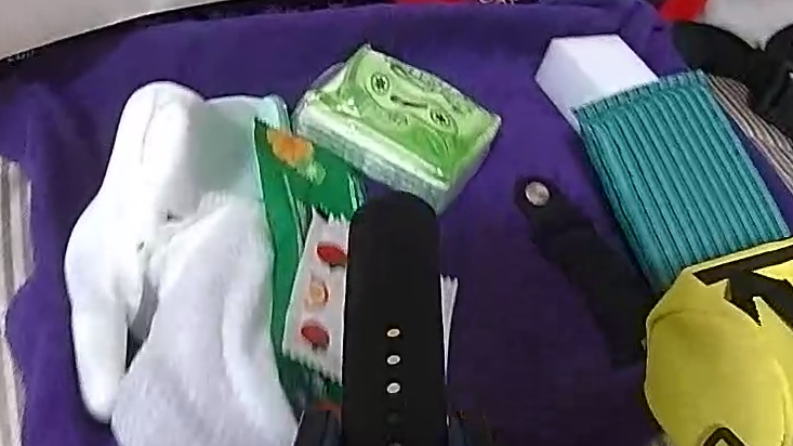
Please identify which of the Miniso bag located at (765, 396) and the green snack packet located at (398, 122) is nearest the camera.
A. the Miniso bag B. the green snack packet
A.

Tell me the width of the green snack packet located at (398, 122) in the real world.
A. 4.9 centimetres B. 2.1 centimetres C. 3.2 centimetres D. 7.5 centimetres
D.

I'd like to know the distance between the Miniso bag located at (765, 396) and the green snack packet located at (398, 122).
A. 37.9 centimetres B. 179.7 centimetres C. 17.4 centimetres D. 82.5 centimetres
C.

